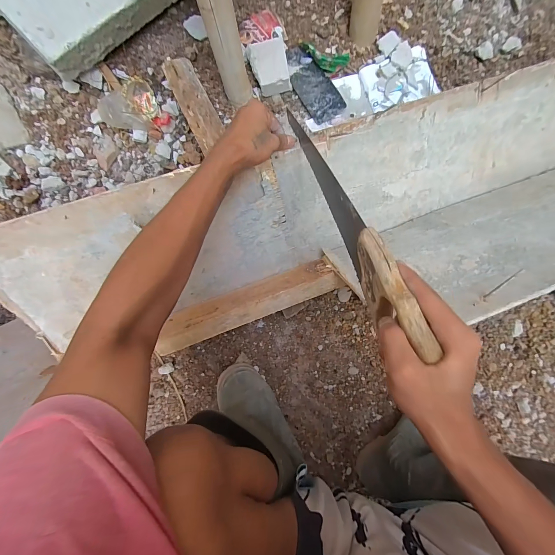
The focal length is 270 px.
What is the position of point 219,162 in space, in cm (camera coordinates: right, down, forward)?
(-6.8, -13.6, 32.1)

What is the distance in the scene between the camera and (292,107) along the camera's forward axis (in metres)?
0.572

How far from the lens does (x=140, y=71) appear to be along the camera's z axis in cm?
54.1

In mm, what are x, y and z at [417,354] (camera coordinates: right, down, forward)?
(112, 62, 218)

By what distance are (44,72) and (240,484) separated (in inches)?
28.96

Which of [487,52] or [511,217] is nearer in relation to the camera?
[511,217]

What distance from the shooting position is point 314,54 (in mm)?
526

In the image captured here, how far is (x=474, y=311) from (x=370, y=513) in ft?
1.043

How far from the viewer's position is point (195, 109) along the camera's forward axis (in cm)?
49.4

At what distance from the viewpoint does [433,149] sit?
0.483m

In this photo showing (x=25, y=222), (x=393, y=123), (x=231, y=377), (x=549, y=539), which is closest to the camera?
(x=549, y=539)

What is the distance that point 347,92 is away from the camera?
563 mm

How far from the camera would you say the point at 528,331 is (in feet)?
1.975

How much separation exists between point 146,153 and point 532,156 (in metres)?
0.763

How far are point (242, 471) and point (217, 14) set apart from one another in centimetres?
58.5

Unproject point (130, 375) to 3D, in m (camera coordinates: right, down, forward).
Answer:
(-0.109, 0.073, 0.202)

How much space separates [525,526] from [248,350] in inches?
17.19

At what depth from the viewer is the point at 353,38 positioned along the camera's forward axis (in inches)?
22.50

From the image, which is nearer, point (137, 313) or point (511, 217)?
point (137, 313)

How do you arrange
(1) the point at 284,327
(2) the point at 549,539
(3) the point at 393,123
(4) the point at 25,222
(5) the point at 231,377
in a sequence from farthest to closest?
(1) the point at 284,327
(5) the point at 231,377
(3) the point at 393,123
(4) the point at 25,222
(2) the point at 549,539

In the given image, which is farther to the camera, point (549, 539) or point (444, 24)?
point (444, 24)

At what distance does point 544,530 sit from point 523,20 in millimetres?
907

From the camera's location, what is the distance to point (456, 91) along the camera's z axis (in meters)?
0.448
